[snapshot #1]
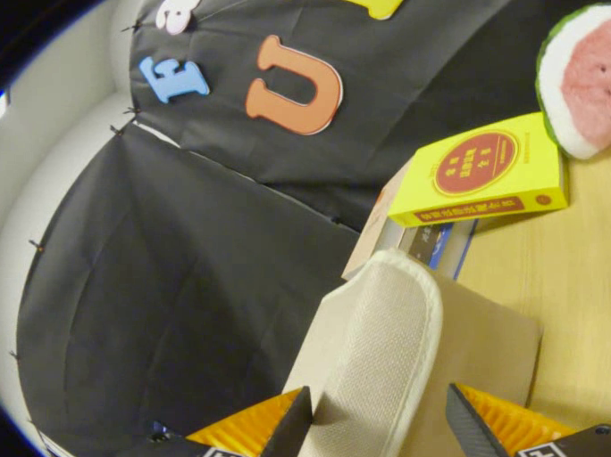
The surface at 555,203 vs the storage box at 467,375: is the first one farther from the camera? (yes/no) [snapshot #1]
yes

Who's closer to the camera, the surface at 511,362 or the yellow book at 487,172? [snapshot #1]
the surface at 511,362

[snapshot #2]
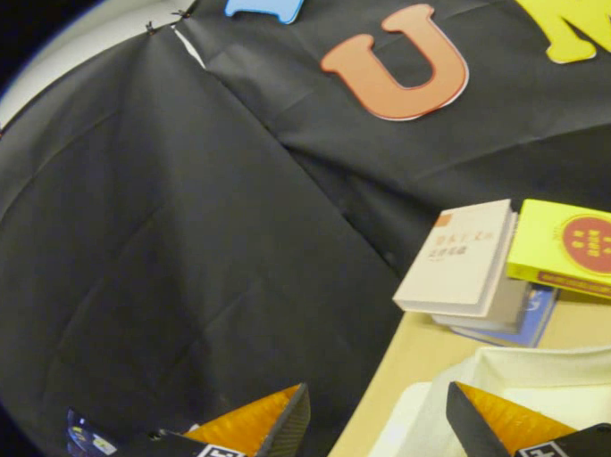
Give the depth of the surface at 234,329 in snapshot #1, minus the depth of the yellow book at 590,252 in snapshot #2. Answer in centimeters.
72.1 cm

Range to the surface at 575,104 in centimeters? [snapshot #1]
15.7 cm

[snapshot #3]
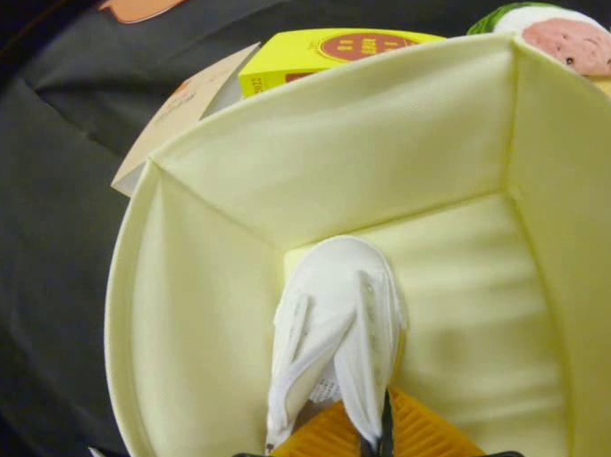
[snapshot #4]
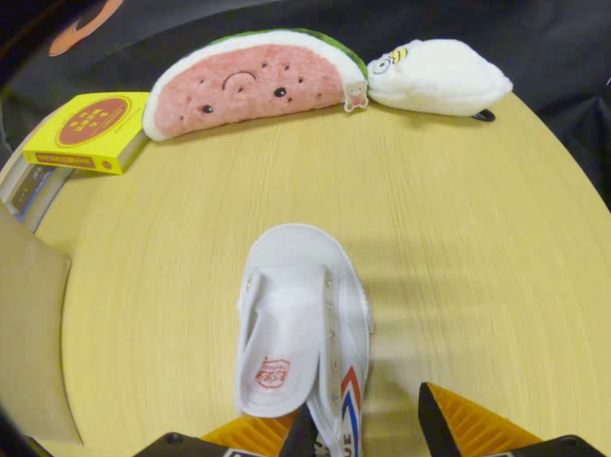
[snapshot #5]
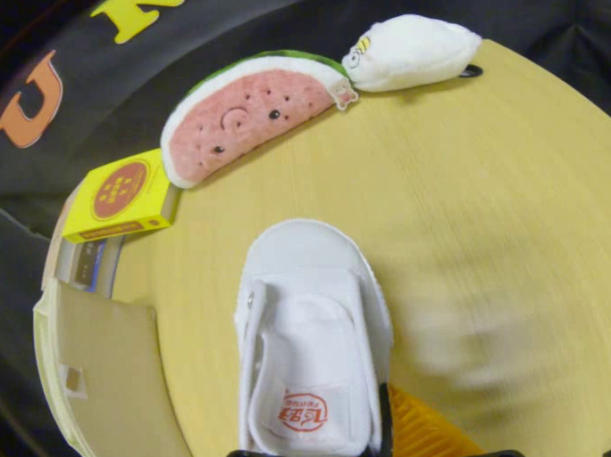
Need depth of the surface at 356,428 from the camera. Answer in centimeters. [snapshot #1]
11.0 cm

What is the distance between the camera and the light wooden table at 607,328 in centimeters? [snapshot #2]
21.2 cm

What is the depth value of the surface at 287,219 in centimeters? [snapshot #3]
18.6 cm

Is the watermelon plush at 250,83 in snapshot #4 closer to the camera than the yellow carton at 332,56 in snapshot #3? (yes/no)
no

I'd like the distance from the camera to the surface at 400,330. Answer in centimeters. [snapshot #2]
56.9 cm

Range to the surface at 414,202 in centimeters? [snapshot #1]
39.0 cm

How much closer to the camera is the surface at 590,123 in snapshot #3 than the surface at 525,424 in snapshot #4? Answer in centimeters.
4.9 cm

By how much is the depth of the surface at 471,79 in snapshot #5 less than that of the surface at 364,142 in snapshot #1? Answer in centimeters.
42.0 cm

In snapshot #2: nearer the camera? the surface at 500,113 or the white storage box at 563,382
the white storage box at 563,382

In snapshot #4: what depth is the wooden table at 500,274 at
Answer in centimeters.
19.1 cm

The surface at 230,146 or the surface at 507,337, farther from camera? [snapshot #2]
the surface at 230,146

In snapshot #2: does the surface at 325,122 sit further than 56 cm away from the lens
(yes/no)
yes

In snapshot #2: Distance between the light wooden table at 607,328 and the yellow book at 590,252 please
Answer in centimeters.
14.2 cm

